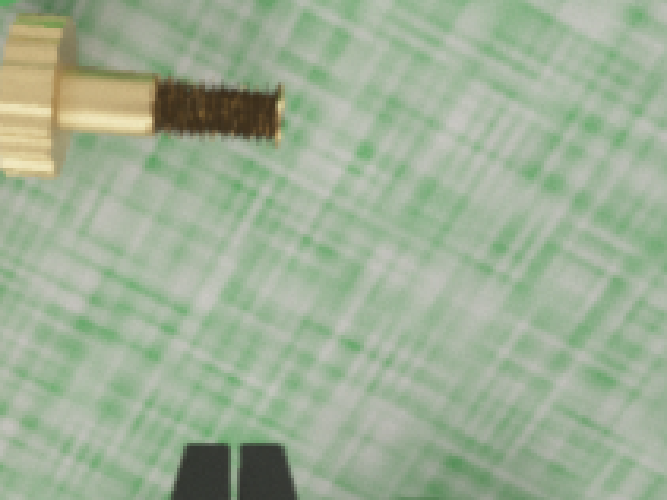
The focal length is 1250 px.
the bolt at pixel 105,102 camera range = 20.9 centimetres.
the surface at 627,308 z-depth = 25.0 centimetres.
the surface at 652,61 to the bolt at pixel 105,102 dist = 9.9 centimetres.
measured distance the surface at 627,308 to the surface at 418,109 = 5.7 centimetres.
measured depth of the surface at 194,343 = 25.0 centimetres.
